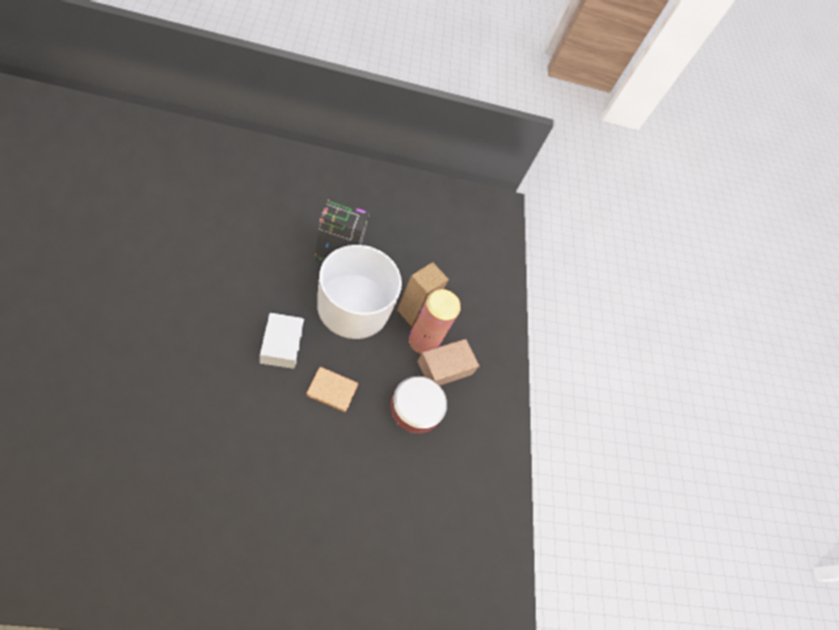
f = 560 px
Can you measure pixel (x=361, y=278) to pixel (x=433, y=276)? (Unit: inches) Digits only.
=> 6.1
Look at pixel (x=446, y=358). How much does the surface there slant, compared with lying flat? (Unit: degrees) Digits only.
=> 0
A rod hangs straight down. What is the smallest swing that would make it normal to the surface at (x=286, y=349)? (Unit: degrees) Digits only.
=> 0
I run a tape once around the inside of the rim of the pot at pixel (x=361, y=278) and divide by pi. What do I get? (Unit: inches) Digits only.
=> 4.9
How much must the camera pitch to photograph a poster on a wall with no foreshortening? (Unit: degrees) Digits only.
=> 58
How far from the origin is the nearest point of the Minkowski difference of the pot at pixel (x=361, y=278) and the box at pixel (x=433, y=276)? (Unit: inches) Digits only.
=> 0.5
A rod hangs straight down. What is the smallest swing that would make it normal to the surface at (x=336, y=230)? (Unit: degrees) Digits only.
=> 89
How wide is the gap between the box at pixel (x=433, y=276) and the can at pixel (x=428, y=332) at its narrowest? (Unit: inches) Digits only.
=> 0.3
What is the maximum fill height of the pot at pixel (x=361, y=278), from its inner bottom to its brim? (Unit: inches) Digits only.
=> 3.2
